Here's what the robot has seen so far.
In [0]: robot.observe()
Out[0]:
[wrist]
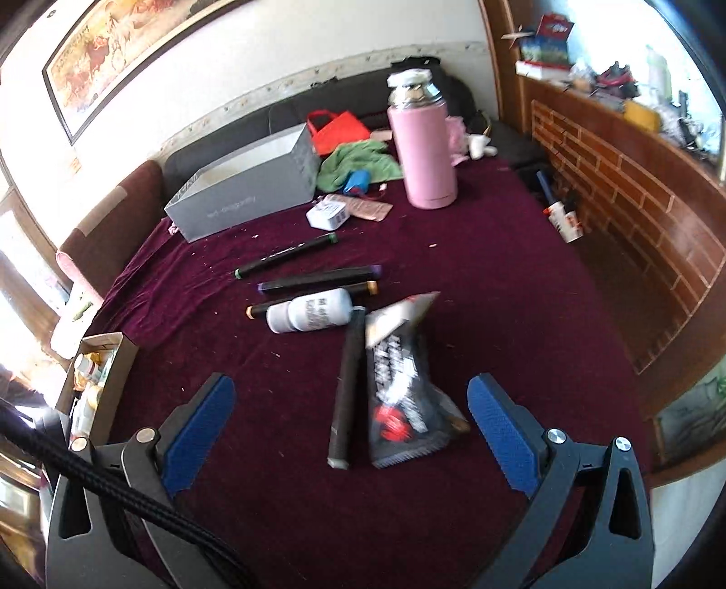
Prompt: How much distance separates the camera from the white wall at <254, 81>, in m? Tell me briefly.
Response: Roughly 1.145 m from the viewpoint.

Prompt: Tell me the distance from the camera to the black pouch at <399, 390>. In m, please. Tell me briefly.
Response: Around 0.165 m.

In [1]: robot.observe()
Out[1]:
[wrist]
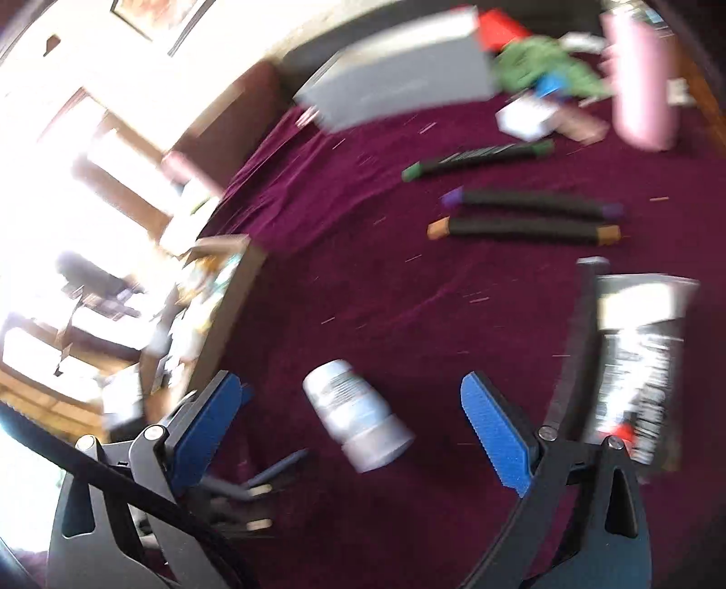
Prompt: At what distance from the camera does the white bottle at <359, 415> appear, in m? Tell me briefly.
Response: The camera is 0.157 m from the white bottle at <359, 415>.

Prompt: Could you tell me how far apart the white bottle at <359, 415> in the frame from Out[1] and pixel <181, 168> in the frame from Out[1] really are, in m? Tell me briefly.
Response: Straight line: 1.482 m.

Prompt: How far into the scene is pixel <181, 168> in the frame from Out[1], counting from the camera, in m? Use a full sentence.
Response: The camera is 1.122 m from pixel <181, 168> in the frame from Out[1].

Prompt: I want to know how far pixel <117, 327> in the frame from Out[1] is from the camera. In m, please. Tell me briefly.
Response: It's roughly 1.996 m from the lens.

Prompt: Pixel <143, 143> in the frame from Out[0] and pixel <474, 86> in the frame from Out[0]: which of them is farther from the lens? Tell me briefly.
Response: Pixel <143, 143> in the frame from Out[0] is farther.

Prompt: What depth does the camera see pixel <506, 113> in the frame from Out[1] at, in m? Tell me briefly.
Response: Roughly 0.209 m from the viewpoint.

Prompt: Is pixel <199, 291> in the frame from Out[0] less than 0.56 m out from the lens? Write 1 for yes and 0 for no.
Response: 1

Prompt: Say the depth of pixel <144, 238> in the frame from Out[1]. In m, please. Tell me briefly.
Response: I'd say 2.461 m.

